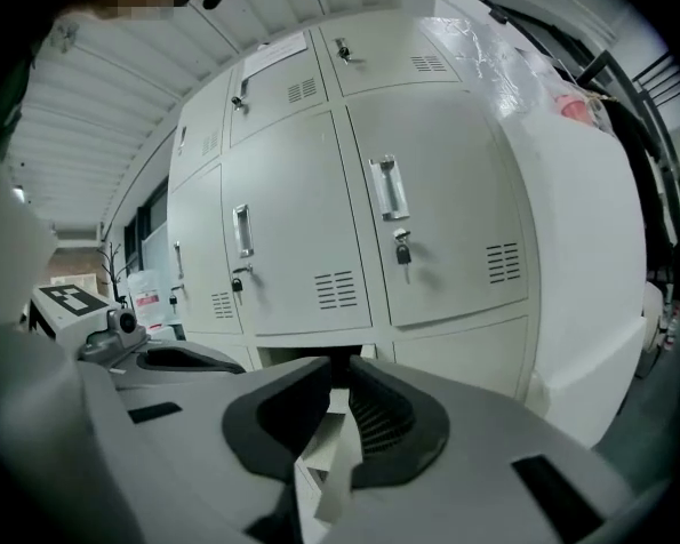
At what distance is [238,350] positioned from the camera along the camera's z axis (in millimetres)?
363

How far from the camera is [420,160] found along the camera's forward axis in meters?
0.238

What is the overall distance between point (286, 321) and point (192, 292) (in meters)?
0.315

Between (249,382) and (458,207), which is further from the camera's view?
(458,207)

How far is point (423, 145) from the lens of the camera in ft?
0.769

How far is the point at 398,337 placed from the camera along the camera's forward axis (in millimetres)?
271

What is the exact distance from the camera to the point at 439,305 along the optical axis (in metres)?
0.244

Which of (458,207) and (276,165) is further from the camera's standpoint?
(276,165)

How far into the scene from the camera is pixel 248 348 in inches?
13.88

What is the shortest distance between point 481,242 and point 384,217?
0.160 metres

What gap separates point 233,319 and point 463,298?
459 mm

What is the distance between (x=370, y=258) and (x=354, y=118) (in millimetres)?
265

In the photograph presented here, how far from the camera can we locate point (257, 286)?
1.076 ft

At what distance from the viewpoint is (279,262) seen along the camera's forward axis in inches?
12.26

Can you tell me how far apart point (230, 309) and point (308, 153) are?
369 mm

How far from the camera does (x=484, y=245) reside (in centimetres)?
22.3

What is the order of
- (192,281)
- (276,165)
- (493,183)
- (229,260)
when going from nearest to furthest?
(493,183) < (276,165) < (229,260) < (192,281)

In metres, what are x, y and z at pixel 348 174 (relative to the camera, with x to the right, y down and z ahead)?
(0.013, -0.165, 0.270)

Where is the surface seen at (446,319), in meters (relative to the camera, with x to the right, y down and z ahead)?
(0.172, 0.077, 0.250)

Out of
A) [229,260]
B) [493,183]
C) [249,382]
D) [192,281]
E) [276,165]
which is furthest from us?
[192,281]

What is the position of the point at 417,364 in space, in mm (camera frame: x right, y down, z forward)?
(135, 160, 266)

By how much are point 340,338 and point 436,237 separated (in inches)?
9.14

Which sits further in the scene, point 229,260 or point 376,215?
point 229,260
